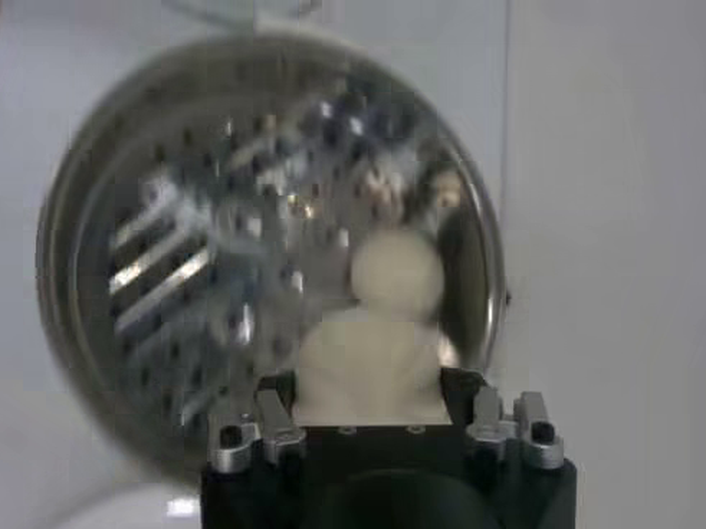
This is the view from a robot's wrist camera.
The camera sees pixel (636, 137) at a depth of 74cm.
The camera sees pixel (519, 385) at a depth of 59cm.
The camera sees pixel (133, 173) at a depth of 33cm.
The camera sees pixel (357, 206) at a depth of 39cm.
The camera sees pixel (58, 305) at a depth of 24cm.
